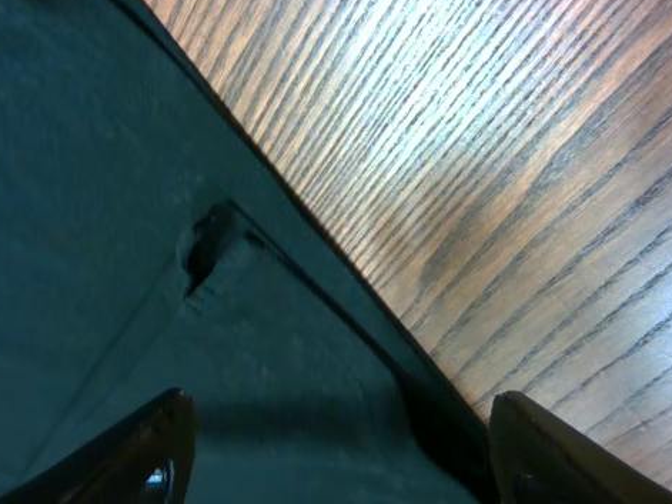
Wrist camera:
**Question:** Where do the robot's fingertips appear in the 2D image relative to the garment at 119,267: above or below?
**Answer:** Below.

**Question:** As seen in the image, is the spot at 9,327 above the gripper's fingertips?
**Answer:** Yes.

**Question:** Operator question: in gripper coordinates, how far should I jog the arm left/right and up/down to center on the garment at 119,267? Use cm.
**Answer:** 10.3 cm left; 2.7 cm down.

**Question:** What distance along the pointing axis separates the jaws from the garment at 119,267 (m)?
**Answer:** Roughly 0.117 m.

